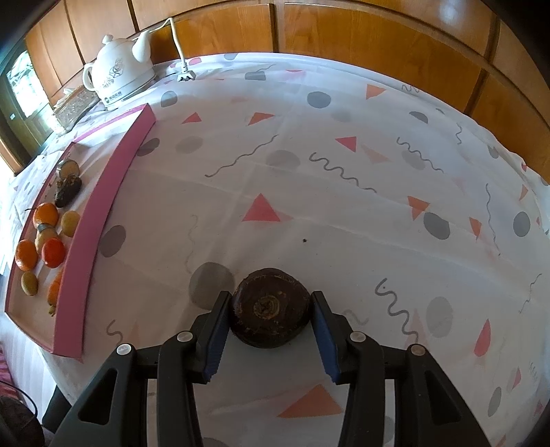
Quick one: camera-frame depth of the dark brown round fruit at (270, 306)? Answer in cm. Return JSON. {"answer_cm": 10.3}
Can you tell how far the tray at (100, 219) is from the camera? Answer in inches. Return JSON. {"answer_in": 5.7}
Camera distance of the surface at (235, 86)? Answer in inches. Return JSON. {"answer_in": 9.4}
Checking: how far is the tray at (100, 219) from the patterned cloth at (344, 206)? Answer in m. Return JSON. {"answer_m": 0.213}
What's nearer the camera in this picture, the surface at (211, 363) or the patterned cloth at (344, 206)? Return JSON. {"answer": "surface at (211, 363)"}
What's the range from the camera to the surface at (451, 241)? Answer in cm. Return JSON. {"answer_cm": 13.7}
